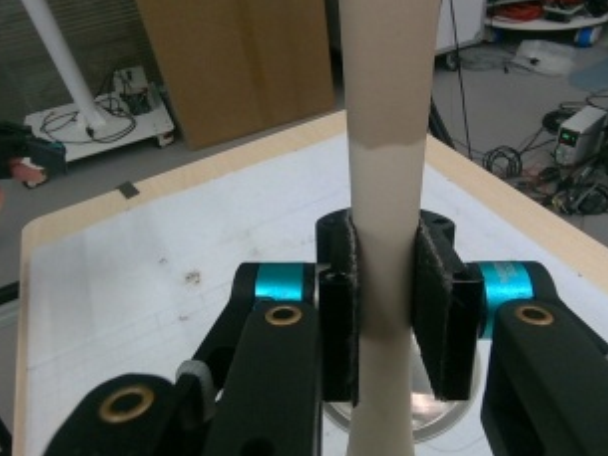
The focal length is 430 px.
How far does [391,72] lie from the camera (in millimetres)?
71

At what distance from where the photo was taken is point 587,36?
2375 mm

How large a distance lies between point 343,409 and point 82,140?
2.11 meters

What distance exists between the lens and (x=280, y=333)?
0.06m

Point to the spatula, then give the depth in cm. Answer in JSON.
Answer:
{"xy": [391, 120], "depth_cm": 7.5}

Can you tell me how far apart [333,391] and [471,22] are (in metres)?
2.80

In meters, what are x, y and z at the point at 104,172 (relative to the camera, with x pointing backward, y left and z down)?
(-2.009, 0.886, -0.250)

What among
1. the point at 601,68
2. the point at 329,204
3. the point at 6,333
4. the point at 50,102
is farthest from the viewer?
the point at 50,102

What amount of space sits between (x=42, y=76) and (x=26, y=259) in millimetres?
2194

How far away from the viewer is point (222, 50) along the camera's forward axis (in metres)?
1.86

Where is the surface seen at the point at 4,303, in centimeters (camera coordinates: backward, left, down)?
(-142.3, 93.3, 23.8)

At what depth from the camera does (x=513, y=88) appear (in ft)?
7.04

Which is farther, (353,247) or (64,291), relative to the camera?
(64,291)

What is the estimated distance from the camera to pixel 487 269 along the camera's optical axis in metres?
0.08

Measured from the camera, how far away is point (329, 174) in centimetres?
60.0

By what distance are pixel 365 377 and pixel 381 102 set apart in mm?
70

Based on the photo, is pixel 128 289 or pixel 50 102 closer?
pixel 128 289

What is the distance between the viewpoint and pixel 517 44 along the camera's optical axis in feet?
8.43
